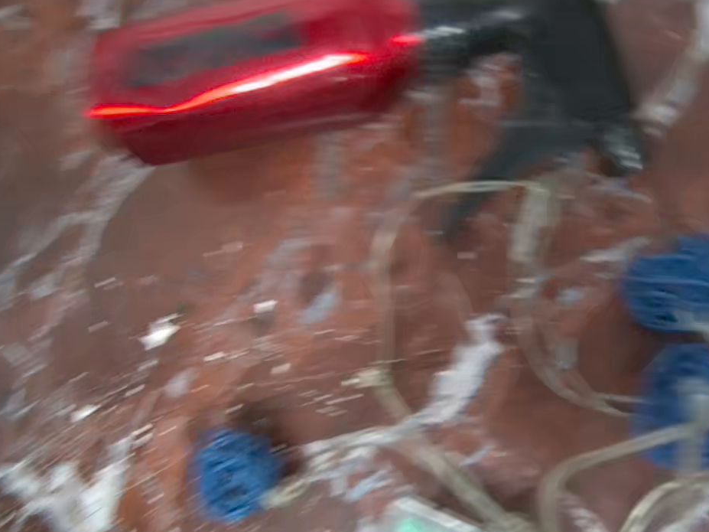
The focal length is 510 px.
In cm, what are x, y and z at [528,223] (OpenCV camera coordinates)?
(6.3, -1.4, 18.1)

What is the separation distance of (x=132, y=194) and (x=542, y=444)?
204 millimetres

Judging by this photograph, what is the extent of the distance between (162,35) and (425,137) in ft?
0.322

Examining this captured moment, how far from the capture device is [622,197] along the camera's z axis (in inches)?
6.72

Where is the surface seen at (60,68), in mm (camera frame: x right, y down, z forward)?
(-140, -88, 281)

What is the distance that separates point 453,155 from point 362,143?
0.038 metres

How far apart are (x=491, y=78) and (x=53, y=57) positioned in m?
0.218

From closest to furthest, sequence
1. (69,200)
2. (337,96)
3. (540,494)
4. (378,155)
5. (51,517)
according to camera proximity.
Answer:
(540,494) → (337,96) → (378,155) → (51,517) → (69,200)

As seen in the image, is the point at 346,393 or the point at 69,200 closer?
the point at 346,393

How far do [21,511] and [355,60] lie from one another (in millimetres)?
238

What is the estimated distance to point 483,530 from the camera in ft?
0.550

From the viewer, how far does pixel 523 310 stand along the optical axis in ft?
0.582

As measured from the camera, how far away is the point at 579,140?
0.161 metres

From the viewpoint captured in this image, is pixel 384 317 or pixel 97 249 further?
pixel 97 249

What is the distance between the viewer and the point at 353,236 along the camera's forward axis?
0.207 metres

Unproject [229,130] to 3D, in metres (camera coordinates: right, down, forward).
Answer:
(-0.043, -0.044, 0.198)

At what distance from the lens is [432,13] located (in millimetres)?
171

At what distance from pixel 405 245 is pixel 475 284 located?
1.20 inches

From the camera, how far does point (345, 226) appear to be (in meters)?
0.209

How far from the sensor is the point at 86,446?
240mm

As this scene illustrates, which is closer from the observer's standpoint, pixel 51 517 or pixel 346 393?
pixel 346 393

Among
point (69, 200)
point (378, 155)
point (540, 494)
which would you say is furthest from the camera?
point (69, 200)

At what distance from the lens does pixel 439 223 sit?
0.636 ft
